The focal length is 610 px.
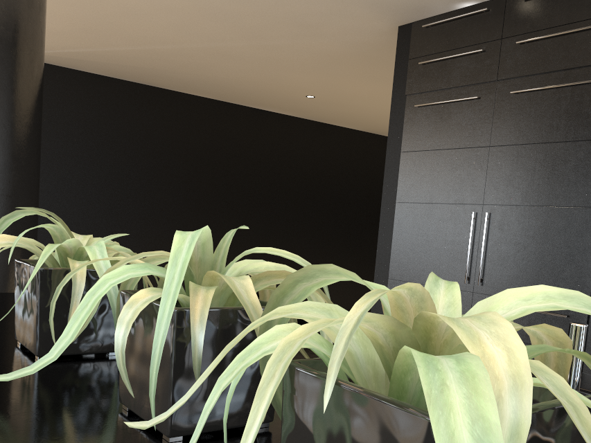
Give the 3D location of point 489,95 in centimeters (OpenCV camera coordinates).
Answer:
(114, -73, 374)

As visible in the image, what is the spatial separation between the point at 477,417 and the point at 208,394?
17.7 inches

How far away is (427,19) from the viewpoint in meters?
4.17

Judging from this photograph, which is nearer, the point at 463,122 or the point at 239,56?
the point at 463,122

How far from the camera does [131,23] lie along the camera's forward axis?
15.8 feet

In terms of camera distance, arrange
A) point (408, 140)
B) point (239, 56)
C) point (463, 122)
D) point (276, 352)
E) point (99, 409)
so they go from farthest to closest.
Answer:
point (239, 56), point (408, 140), point (463, 122), point (99, 409), point (276, 352)

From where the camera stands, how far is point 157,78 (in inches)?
260

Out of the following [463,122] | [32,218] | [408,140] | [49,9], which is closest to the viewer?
[32,218]

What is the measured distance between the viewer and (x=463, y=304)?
3741 millimetres

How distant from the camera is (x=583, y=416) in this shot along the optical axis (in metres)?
0.31

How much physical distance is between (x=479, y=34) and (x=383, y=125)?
456cm

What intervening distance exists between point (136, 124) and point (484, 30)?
422 cm

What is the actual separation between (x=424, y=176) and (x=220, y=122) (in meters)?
3.97

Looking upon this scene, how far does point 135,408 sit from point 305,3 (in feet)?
12.4

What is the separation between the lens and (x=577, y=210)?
324 centimetres

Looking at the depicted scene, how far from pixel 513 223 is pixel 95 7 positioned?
321 cm

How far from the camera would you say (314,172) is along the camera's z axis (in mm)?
8455

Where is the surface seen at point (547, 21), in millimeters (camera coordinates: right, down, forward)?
(1364, -1073, 3487)

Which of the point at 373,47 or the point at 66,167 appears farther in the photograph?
the point at 66,167

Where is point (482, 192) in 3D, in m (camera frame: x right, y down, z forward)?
(1.11, -0.17, 3.71)

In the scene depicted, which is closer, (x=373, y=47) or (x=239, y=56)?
(x=373, y=47)

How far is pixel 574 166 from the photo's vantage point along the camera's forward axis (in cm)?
328

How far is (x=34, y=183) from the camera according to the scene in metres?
2.85
